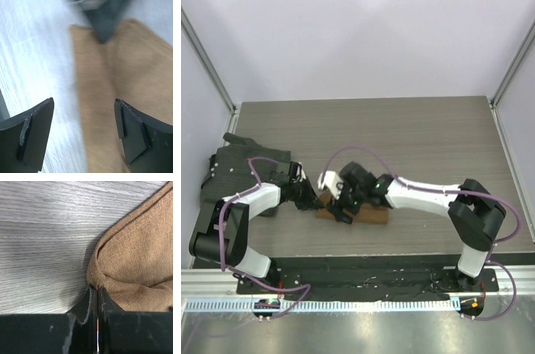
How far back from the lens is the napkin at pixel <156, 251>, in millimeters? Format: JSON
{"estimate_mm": 185}
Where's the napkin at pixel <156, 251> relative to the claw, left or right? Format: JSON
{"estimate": "right"}
